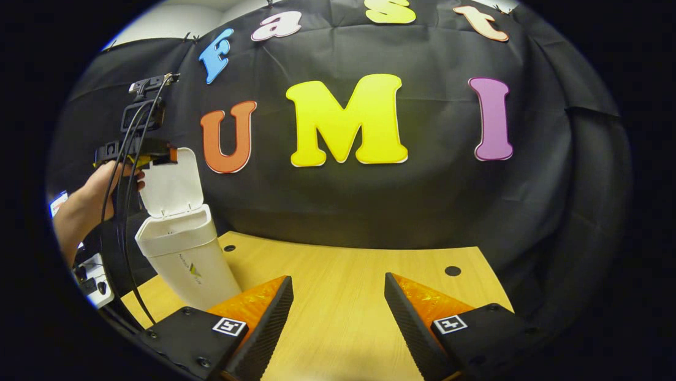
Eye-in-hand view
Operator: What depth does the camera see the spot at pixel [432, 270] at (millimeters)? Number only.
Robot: 526
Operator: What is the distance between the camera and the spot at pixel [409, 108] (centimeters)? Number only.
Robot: 48.3
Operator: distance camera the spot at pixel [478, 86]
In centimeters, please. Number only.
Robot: 40.5
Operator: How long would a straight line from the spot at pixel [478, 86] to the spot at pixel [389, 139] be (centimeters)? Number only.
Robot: 37.3
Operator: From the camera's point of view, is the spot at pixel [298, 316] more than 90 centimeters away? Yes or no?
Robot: no
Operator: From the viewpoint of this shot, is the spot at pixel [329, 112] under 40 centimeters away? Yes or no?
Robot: no
